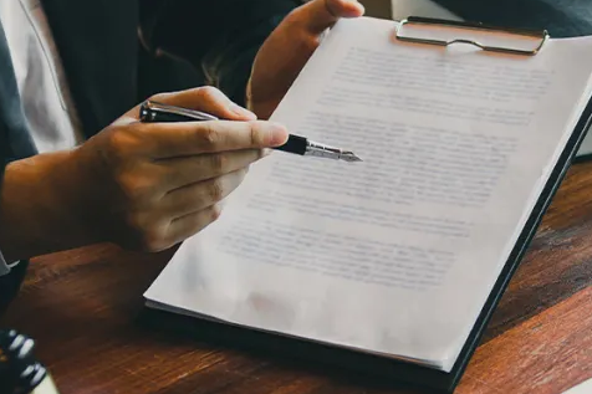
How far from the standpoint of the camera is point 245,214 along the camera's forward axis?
3.66ft

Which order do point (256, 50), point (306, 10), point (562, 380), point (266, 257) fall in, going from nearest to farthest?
point (562, 380)
point (266, 257)
point (306, 10)
point (256, 50)

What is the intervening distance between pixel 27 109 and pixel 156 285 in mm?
639

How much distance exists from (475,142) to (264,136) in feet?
0.63

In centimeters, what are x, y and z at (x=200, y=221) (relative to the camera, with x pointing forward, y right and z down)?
(108, -8, 2)

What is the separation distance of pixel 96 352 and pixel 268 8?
2.59ft

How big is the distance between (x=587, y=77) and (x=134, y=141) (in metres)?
0.40

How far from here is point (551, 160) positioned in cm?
103

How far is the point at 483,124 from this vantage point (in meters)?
1.09

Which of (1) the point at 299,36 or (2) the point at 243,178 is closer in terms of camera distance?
(2) the point at 243,178

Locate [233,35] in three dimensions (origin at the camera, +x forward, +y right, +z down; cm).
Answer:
(170, -9, -22)

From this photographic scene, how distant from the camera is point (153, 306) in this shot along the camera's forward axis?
3.42 ft

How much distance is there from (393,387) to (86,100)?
2.74ft

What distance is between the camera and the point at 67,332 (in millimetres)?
1040

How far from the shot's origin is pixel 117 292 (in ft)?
3.62

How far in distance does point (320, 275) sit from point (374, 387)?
0.45ft

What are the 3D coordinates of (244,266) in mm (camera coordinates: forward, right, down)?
(1060, -44, 60)

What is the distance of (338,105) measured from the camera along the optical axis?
45.5 inches

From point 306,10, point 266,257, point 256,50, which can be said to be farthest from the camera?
point 256,50

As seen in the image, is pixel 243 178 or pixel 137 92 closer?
pixel 243 178

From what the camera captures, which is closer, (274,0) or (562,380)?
(562,380)

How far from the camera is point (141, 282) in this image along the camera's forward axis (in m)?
1.12

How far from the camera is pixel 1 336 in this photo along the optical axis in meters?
0.73
